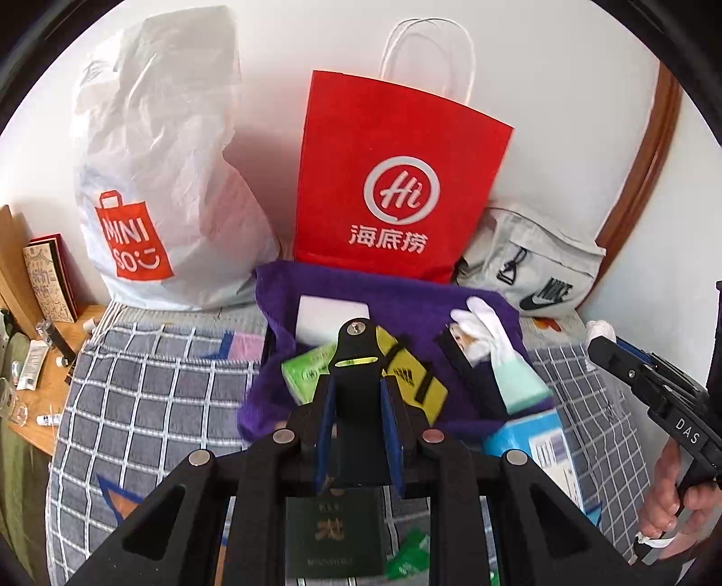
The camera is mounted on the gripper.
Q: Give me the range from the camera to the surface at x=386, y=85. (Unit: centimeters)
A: 19.5 centimeters
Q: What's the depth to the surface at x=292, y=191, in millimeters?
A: 369 millimeters
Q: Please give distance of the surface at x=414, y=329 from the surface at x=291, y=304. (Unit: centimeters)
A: 15.8 centimeters
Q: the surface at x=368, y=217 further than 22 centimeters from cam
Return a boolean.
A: true
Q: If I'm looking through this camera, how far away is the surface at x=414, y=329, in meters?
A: 0.355 meters
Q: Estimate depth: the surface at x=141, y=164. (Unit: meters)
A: 0.142 meters
